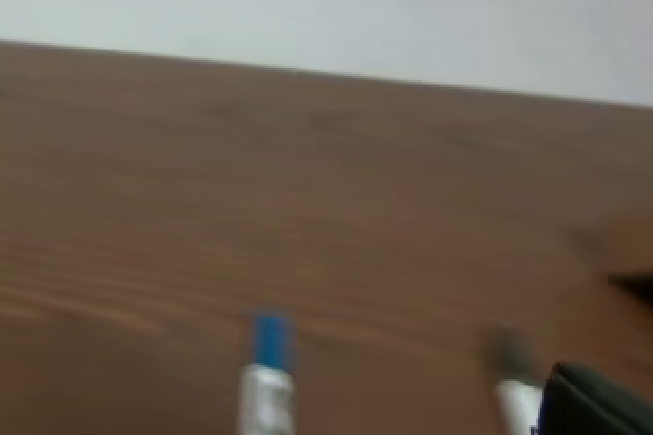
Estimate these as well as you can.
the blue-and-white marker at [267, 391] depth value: 0.28 metres
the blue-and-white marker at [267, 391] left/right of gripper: right
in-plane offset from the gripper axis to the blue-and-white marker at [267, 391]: 0.01 metres to the right and 0.14 metres down
